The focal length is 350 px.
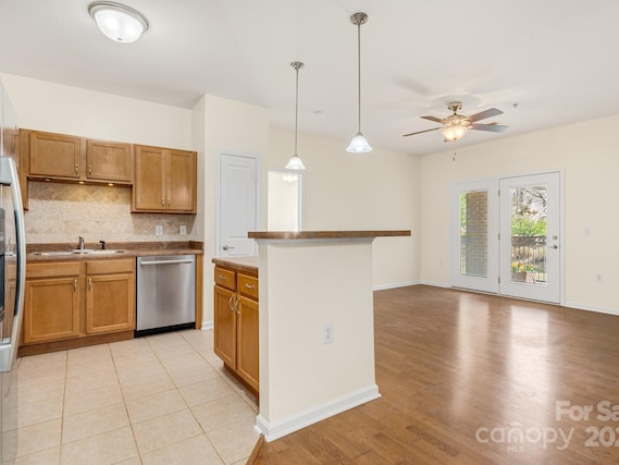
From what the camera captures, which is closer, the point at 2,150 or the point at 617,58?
the point at 2,150

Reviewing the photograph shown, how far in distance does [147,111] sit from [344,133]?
9.59 feet

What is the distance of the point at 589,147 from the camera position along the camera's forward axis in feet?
15.9

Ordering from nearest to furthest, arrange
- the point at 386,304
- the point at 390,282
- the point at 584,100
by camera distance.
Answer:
the point at 584,100
the point at 386,304
the point at 390,282

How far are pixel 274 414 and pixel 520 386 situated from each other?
182cm

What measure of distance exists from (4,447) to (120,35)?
2661 mm

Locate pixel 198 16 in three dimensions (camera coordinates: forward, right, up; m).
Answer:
(2.62, -0.83, 1.61)

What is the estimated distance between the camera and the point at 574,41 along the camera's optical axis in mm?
2847

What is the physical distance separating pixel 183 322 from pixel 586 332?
4.53 meters

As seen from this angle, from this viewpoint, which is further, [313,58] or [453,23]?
[313,58]

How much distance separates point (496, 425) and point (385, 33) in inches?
113

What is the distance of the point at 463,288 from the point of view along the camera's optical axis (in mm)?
6495

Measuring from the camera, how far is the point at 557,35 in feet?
9.05

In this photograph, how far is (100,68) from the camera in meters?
3.44

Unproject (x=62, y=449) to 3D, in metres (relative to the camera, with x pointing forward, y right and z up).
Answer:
(1.86, -1.30, -1.14)

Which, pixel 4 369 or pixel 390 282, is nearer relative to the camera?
pixel 4 369

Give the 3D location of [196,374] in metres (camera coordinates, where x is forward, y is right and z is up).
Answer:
(2.81, -0.90, -1.13)

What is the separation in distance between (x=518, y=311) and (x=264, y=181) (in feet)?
12.9

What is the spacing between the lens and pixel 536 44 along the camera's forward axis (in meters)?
2.89

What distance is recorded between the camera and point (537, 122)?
495cm

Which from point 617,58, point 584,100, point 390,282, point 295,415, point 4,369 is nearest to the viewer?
point 4,369

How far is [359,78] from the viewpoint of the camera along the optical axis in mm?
3459

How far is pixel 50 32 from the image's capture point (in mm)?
2841
